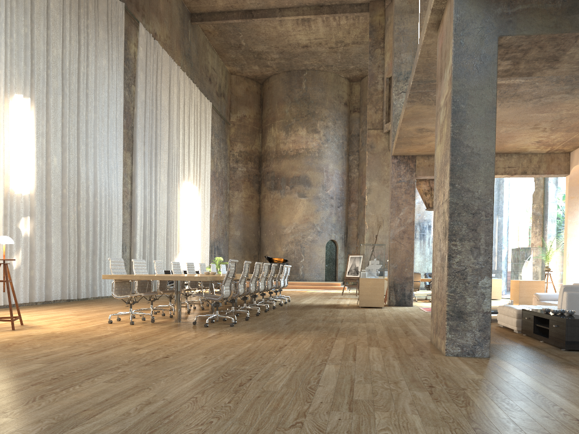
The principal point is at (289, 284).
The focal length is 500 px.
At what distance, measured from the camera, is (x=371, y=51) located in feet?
64.3

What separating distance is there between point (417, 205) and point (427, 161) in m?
13.5

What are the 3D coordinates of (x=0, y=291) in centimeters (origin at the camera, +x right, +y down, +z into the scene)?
(-572, 15, 985)

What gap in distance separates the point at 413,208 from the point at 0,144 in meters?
9.34

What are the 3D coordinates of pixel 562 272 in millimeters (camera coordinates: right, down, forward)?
(14548, -613, 26497)

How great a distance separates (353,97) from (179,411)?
90.9 ft

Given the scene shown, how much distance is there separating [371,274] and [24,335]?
2061cm

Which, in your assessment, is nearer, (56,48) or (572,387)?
(572,387)

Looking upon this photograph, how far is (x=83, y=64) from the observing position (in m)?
12.6

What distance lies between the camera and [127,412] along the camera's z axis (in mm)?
2952

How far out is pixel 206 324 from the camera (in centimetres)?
739

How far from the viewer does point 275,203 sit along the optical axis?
27135 millimetres

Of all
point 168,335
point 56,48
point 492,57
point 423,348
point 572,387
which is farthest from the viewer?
point 56,48

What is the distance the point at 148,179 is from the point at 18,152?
6.37m

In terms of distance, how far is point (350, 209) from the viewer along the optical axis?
2810cm

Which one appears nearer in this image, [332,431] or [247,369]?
[332,431]

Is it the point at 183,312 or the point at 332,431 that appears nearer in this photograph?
the point at 332,431

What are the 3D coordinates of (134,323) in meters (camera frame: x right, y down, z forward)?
(-2.43, 0.62, 7.77)

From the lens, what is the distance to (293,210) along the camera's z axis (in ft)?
87.3

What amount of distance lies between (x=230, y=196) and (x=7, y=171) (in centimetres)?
1772

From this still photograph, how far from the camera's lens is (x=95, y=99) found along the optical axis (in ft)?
43.3

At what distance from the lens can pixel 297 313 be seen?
10.1 meters

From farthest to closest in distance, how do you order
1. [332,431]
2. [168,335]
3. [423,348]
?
[168,335] → [423,348] → [332,431]
